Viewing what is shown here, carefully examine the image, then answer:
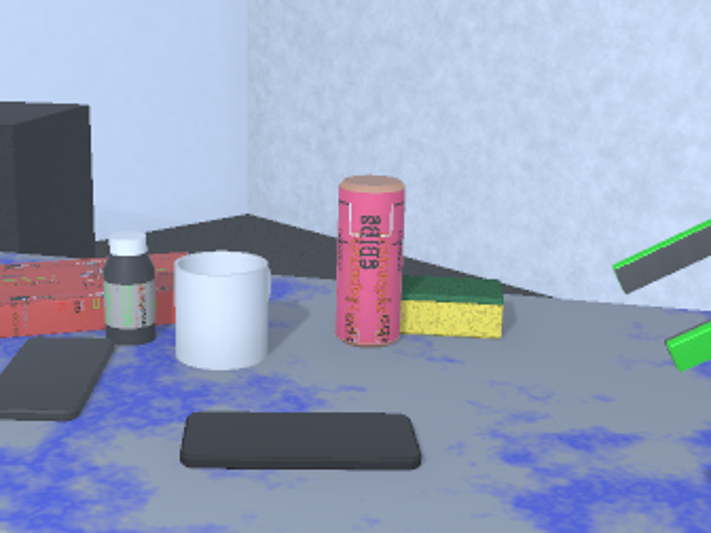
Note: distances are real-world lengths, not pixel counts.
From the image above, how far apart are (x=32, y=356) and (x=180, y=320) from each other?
118 millimetres

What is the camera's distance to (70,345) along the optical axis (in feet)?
2.724

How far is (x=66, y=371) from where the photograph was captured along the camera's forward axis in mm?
778

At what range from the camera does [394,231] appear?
2.789 ft

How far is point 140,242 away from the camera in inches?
33.34

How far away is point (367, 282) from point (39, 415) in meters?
0.281

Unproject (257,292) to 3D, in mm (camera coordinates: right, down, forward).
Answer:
(-75, 20, 814)

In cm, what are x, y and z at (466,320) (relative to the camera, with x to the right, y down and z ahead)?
(9.1, 4.5, 90.0)

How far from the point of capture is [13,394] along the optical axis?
0.732 metres

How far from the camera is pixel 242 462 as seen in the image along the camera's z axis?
25.66 inches

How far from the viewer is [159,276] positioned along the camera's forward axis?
0.953 meters

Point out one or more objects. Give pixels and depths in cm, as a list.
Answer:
- can (369, 261): 84.9 cm
- bottle (130, 290): 84.5 cm
- phone (299, 440): 67.8 cm
- sponge (451, 307): 89.8 cm

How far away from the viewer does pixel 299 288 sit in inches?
40.46
